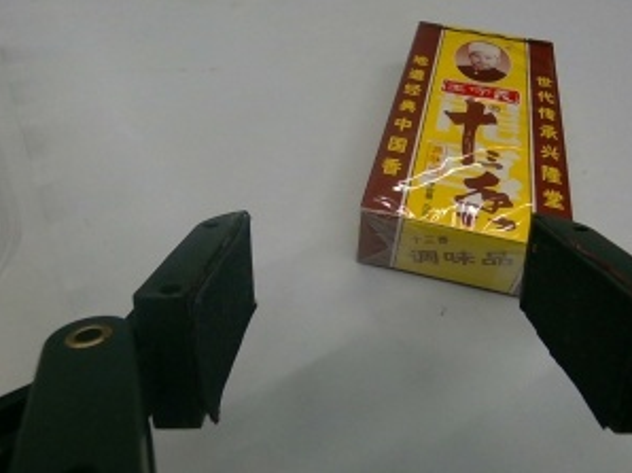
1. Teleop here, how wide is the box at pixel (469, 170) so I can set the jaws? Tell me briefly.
Somewhere near 57 millimeters.
